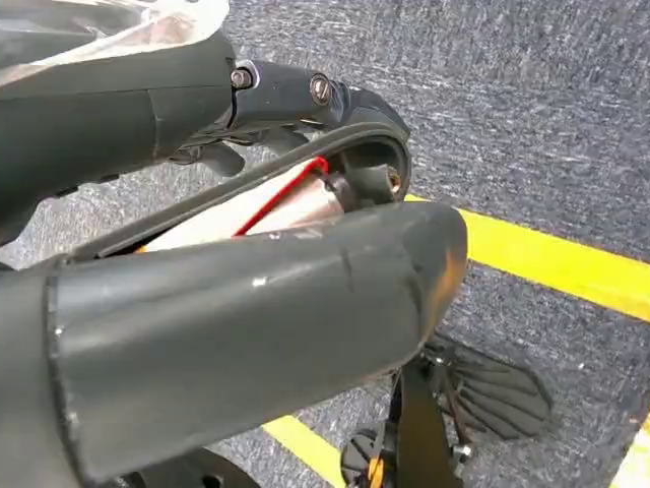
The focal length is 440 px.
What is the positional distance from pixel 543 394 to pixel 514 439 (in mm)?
64

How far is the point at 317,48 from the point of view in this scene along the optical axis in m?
0.618

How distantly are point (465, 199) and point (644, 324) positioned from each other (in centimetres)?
21.2

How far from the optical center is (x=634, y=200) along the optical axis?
0.442m

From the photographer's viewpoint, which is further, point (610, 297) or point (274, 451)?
point (274, 451)

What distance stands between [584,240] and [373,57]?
335 mm

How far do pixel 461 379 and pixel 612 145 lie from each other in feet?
0.954

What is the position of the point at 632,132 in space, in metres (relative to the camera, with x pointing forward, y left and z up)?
(0.441, -0.298, 0.108)

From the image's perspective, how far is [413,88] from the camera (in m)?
0.550

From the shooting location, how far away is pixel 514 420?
0.484 meters

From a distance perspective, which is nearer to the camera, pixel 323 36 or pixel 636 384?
pixel 636 384

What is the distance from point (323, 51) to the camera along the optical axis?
61.3 cm

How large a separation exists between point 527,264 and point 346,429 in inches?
13.02

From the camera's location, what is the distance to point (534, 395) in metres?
0.478

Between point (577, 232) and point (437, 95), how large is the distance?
221 mm

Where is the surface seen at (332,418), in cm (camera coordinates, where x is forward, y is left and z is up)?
(62.7, -1.0, -25.1)

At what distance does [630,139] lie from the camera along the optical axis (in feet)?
1.452

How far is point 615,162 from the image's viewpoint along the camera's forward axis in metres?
0.448

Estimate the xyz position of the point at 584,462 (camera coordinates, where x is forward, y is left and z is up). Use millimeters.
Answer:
(467, -269, -227)

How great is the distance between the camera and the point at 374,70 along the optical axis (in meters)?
0.576
